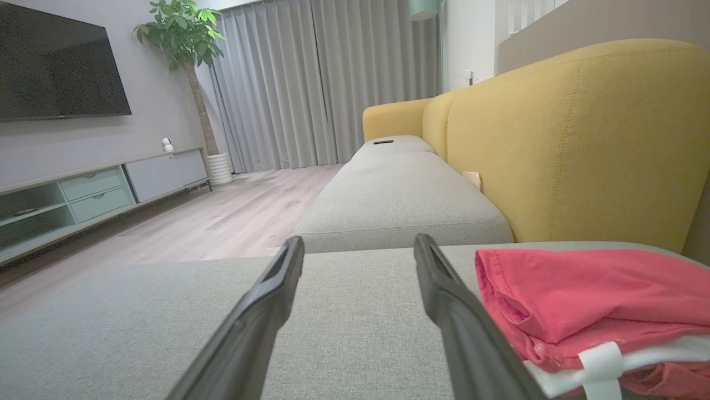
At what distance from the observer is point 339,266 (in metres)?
0.421

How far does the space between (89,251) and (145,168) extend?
80.0 cm

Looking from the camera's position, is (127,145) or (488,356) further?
(127,145)

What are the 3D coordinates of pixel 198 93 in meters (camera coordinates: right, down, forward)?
(-1.792, -1.474, 3.087)

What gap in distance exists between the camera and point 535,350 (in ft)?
0.646

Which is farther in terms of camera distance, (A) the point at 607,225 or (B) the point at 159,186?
(B) the point at 159,186

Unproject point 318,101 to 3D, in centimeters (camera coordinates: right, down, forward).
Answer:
(-49.1, -159.4, 359.5)

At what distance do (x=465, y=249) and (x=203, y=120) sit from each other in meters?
3.577

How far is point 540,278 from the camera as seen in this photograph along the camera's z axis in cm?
24.4

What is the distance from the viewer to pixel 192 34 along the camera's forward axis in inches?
108.39

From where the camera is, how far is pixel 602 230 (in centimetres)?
52.6

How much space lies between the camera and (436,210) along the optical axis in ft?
2.222

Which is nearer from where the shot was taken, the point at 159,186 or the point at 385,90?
the point at 159,186

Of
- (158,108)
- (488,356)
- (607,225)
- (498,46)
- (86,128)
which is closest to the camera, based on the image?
(488,356)

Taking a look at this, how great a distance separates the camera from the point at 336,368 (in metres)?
0.240

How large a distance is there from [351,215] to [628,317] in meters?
0.571

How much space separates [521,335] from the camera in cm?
21.2

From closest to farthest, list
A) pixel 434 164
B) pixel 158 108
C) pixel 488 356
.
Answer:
pixel 488 356 → pixel 434 164 → pixel 158 108

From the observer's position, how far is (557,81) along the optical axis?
0.503 metres

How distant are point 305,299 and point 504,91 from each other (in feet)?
2.539

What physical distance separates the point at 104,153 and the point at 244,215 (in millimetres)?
1389

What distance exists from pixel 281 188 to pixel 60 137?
1.677 metres

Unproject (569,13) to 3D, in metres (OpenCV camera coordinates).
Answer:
(0.718, -0.698, 0.869)
